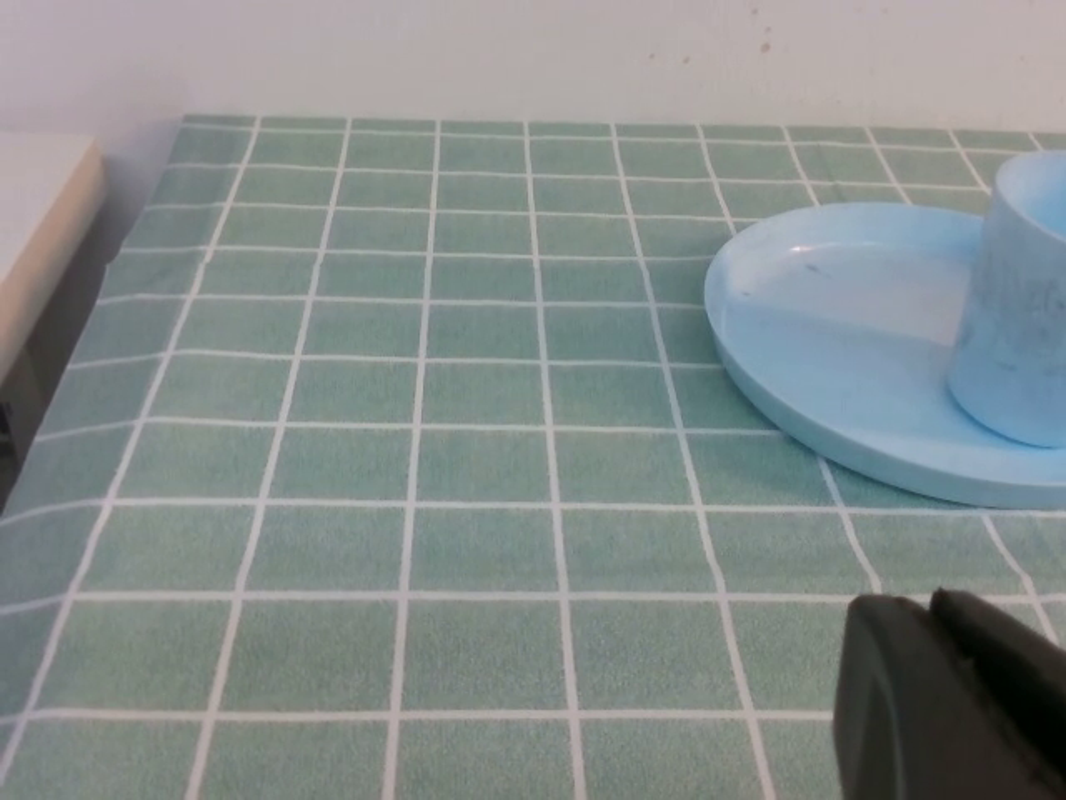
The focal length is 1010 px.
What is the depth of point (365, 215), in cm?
51.2
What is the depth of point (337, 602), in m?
0.331
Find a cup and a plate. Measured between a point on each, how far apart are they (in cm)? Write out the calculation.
Cup: pixel (1008, 359), depth ≈ 37.9 cm
Plate: pixel (835, 300), depth ≈ 47.2 cm
Difference in the image plane ≈ 4.8 cm
Depth difference = 47.2 − 37.9 = 9.3 cm
Straight-line distance = √(difference in the image plane² + depth difference²) = √(4.8² + 9.3²) = 10.5 cm
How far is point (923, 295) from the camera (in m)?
0.481
